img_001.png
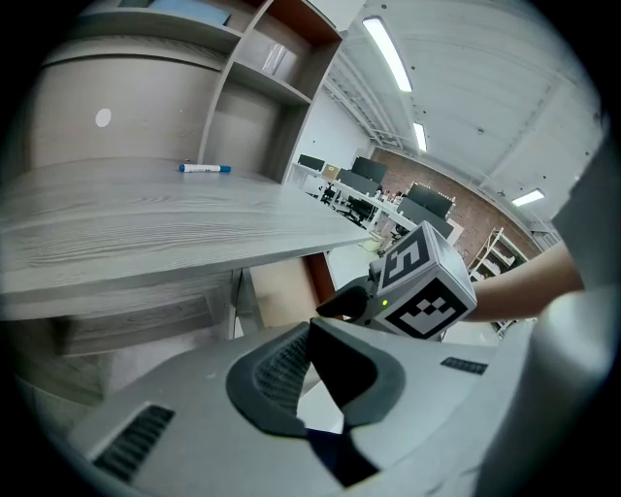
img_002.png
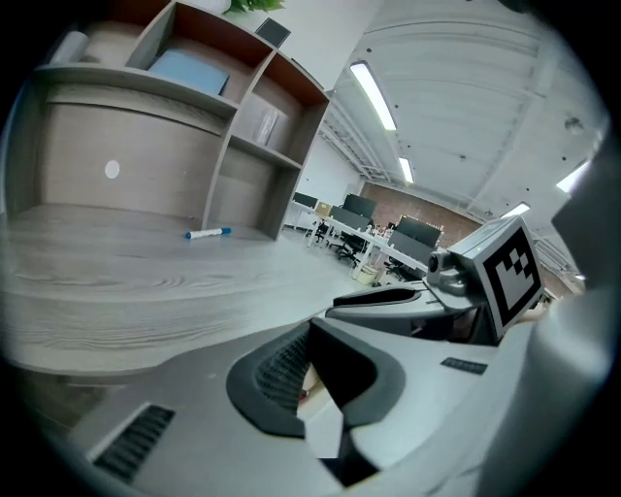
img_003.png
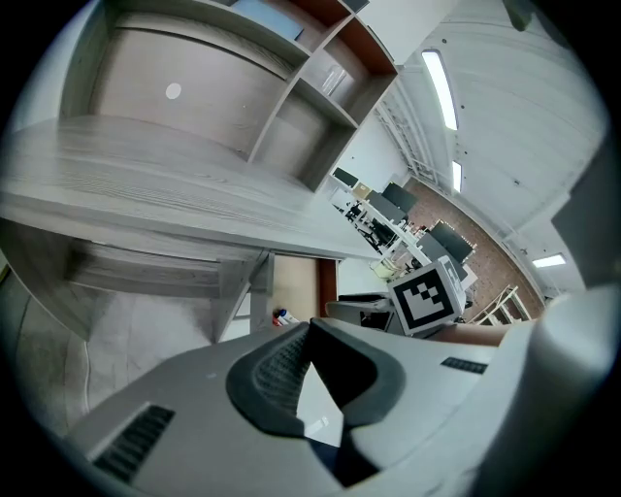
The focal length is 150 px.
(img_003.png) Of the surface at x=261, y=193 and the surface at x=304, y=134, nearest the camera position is the surface at x=261, y=193.
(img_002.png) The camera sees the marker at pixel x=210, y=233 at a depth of 14 inches.
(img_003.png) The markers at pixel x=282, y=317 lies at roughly 11 inches from the camera.
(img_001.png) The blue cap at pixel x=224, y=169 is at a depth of 13 inches.
